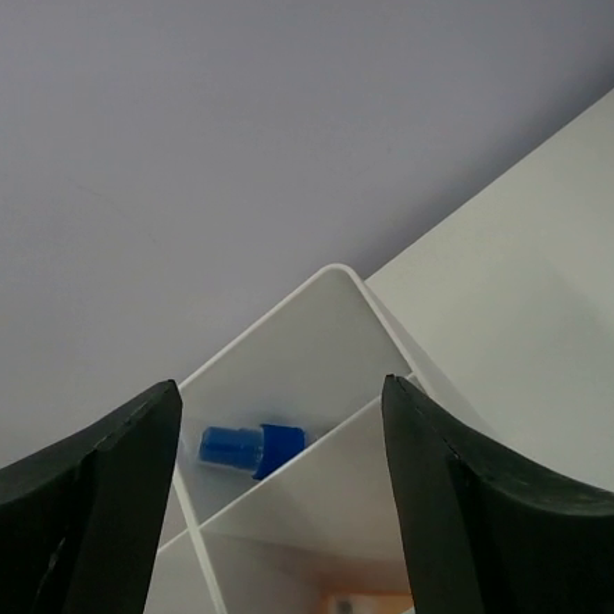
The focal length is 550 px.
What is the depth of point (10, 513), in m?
0.065
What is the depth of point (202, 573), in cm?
19.8
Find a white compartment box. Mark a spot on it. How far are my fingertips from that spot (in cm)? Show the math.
Where the fingertips would meet: at (280, 390), depth: about 14.9 cm
White compartment box: at (252, 552), depth: about 19.5 cm
Ahead = object depth - fingertip depth = 19.5 - 14.9 = 4.6 cm
Right of the fingertips: about -1.2 cm
Down from the fingertips: about 6.4 cm
Straight-line distance = sqrt(ahead^2 + right^2 + down^2) = sqrt(4.6^2 + (-1.2)^2 + 6.4^2) = 8.0 cm
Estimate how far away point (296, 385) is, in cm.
21.7
